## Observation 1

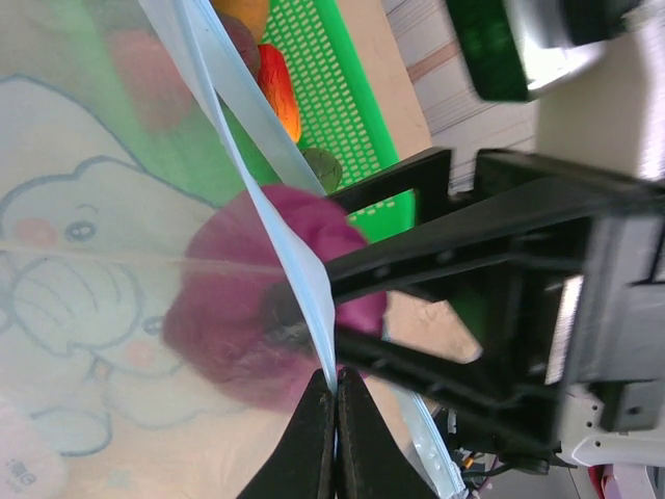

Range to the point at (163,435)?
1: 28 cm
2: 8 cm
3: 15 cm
1
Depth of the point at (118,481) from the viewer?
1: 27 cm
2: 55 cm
1
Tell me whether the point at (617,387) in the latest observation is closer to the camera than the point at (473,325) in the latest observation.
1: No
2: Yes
2
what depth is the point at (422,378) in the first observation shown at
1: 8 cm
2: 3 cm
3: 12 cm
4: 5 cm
3
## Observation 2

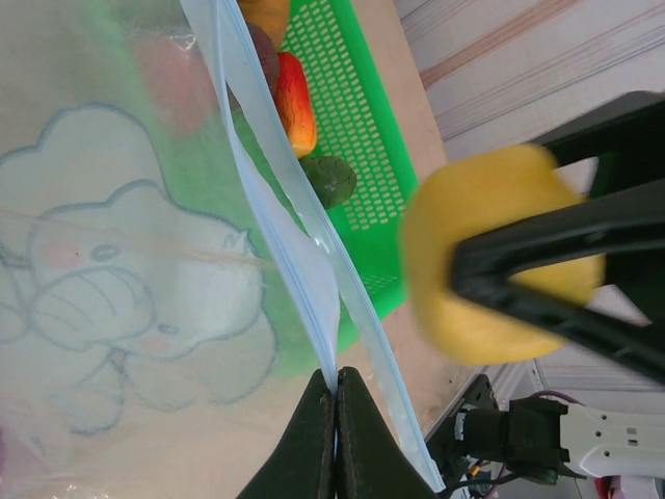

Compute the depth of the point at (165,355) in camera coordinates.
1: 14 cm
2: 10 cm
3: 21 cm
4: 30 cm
4
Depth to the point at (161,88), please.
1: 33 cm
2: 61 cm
1
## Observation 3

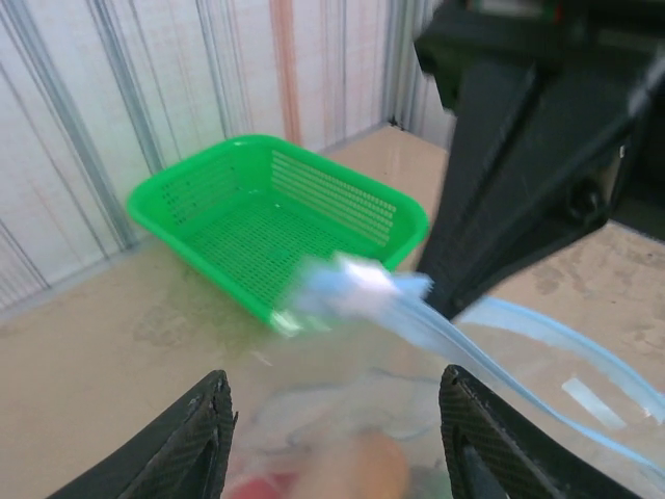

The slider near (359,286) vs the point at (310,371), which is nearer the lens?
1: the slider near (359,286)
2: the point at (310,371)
1
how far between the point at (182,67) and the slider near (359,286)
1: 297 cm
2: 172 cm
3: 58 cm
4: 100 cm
3
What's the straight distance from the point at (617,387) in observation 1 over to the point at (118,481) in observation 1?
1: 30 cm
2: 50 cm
1
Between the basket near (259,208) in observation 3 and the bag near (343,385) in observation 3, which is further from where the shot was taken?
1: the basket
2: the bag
1
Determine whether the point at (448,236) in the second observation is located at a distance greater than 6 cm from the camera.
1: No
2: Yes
2
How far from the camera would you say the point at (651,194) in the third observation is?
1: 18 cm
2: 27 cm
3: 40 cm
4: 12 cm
4
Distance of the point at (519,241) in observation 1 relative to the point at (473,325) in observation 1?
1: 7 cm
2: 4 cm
2
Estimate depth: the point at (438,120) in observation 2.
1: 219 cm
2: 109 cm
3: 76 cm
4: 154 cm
3
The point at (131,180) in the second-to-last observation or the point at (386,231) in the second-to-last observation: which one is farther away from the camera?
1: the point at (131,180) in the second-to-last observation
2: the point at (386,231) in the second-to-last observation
2
